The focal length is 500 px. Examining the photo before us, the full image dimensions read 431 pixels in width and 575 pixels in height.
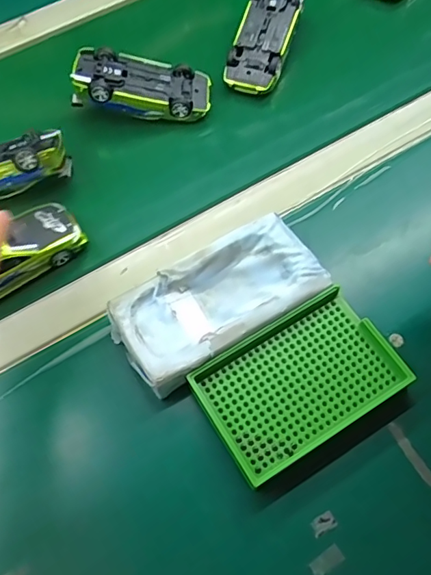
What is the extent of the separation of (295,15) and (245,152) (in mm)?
158

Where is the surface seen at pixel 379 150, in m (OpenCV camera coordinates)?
(0.152, -0.127, 0.469)

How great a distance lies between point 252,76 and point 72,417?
0.372 m

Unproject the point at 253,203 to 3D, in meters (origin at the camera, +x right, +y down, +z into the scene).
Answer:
(0.034, -0.074, 0.443)

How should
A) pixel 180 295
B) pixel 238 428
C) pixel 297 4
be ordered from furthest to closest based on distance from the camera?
1. pixel 297 4
2. pixel 180 295
3. pixel 238 428

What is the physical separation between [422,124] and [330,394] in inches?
11.15

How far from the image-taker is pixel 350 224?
1.429ft

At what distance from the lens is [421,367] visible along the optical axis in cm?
38.0

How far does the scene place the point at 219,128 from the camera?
19.78 inches

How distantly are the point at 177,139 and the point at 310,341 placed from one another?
0.259 meters

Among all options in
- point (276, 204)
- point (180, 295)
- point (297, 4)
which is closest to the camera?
point (180, 295)

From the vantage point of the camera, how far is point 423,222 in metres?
0.429

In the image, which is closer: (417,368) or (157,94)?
(417,368)

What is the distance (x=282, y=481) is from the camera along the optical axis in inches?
13.60

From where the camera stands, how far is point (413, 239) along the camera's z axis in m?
0.425

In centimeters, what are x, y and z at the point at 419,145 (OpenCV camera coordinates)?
(19.2, -13.4, 47.7)

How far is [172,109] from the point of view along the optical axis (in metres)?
0.490

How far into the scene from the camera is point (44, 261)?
418 mm

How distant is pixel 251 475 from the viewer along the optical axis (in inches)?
13.07

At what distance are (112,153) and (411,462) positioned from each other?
41.0cm

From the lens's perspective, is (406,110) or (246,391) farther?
(406,110)

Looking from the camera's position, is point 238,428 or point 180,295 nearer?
point 238,428

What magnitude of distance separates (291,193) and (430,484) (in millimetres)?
261
